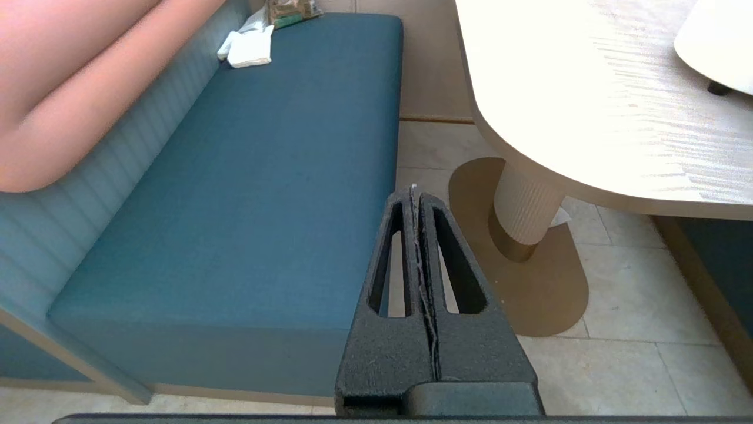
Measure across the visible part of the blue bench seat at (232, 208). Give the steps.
Actual span ~ 108.4 cm
Edge pixels: (179, 393), (285, 28)
Span in the image = sqrt((285 - 179)**2 + (393 - 28)**2) = 380 px
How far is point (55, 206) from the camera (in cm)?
62.9
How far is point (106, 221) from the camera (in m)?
0.727
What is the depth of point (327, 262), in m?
0.652
